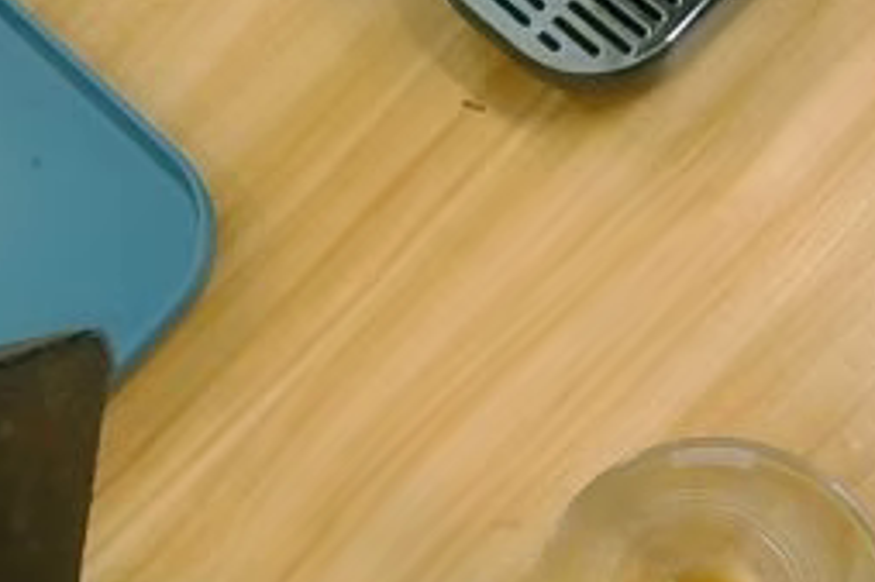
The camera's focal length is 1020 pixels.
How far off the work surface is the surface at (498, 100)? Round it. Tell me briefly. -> Relative to the work surface, the height of the surface at (498, 100) is 0.00 metres.
